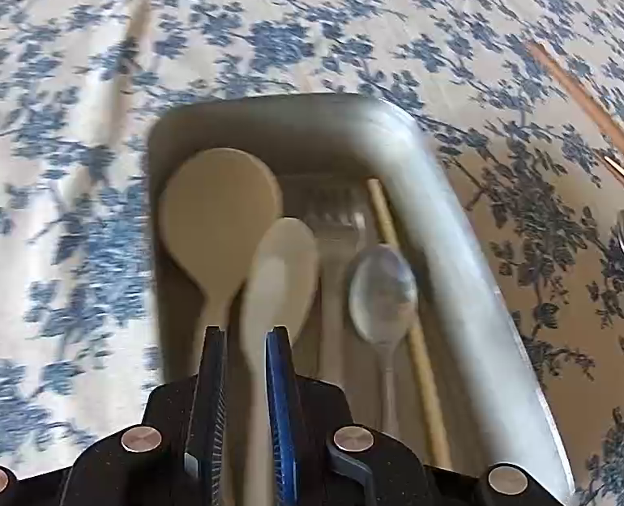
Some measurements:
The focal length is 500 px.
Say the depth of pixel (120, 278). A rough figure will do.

~22 centimeters.

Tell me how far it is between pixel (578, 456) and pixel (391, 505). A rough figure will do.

~18 centimeters.

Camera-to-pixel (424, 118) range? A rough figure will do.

~31 centimeters.

